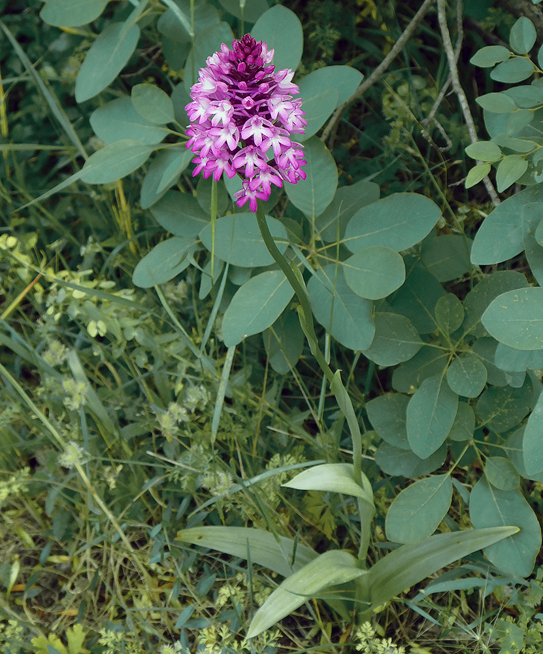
### Is point (411, 498) less than 190 mm away from where the picture was taken? Answer yes or no.
No.

### What is the distance between the camera and the broad green leaf located at (427, 559)?
417 mm.

### Find how much deeper point (397, 110) is than point (355, 318) in this image.
131 mm.

